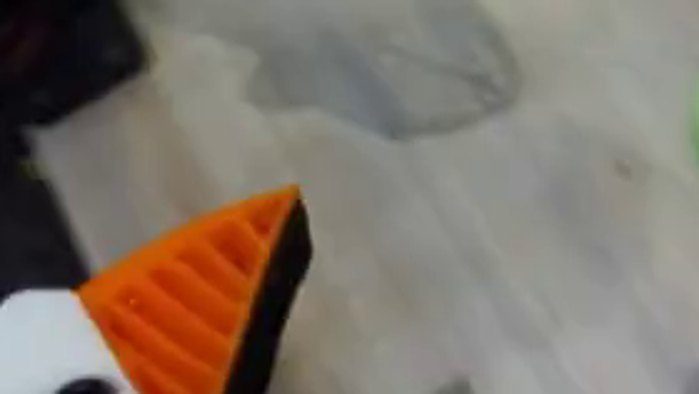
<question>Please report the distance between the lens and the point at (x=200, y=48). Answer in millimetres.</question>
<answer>483 mm.</answer>
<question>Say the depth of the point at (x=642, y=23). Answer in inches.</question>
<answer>17.0 in.</answer>
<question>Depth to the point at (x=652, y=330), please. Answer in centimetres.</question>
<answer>39.4 cm.</answer>
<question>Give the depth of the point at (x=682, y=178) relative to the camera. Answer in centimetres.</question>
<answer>40.8 cm.</answer>
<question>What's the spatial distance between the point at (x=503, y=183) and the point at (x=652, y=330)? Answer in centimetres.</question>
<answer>9.6 cm.</answer>
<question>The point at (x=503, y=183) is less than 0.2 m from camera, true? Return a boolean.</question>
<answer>False</answer>
